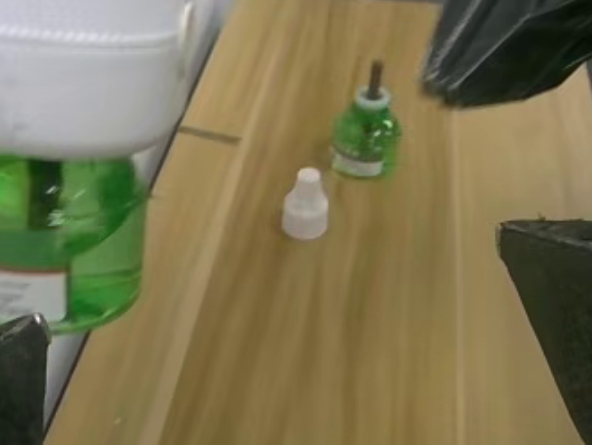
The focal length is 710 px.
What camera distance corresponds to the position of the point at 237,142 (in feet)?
1.583

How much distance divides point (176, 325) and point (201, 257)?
2.06 inches

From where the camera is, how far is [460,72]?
0.131 metres

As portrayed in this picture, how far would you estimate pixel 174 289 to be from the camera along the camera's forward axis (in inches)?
14.77

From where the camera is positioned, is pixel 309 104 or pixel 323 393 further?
pixel 309 104

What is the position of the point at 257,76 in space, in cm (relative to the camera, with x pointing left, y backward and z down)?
(3.0, -54.6, -11.2)

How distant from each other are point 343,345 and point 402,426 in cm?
5.1

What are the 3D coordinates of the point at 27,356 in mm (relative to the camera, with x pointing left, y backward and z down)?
(37, -94, 18)

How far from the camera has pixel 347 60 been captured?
0.584 meters

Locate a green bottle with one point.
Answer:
(38, 237)

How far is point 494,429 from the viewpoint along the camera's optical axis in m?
0.348

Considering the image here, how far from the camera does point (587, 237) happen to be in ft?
0.297

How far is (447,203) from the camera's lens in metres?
0.473

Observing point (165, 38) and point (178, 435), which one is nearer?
point (165, 38)

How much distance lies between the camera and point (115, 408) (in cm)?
31.3

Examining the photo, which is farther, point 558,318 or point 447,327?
point 447,327

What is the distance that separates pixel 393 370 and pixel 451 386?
0.096ft

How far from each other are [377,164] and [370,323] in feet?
0.405
